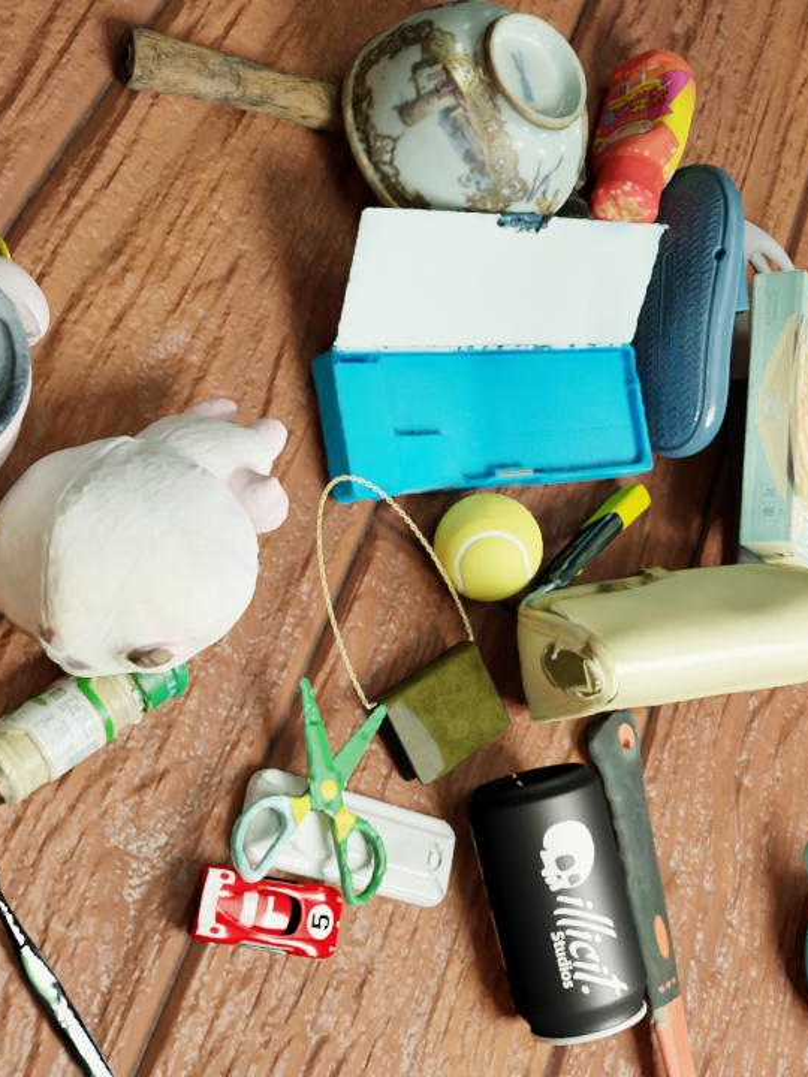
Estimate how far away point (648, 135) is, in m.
0.95
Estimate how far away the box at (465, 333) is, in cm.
86.1
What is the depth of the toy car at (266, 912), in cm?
71.9
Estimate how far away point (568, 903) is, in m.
0.76
